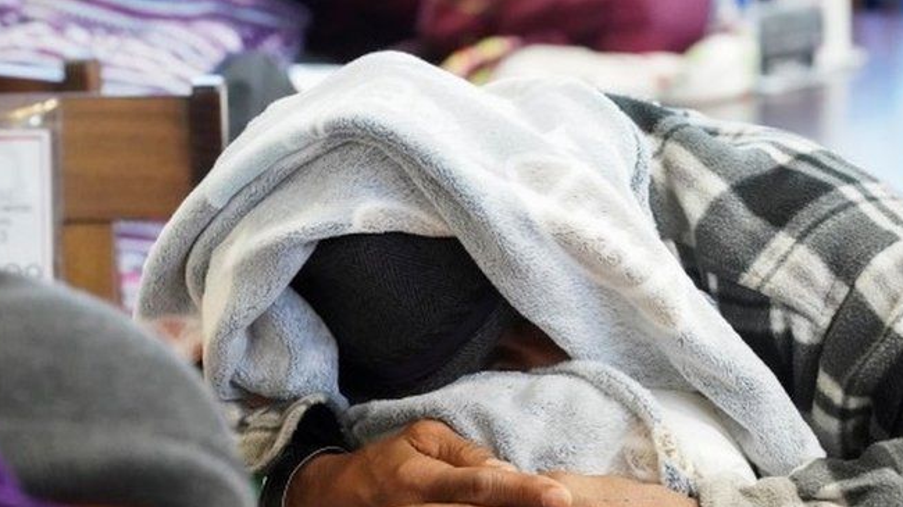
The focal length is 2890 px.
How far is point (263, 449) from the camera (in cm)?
233.6
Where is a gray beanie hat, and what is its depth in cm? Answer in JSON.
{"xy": [75, 402], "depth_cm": 151.3}
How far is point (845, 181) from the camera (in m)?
2.37
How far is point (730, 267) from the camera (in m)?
2.33
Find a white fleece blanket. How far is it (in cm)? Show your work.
Pixel: (473, 192)
Opposite edges: (195, 192), (773, 375)
Size in the image = sqrt((773 - 195)**2 + (375 - 192)**2) = 606 px
Real size ~ 46.8 cm
Depth = focal length * real size / size in the image = 2890 * 46.8 / 606 = 223.2 cm
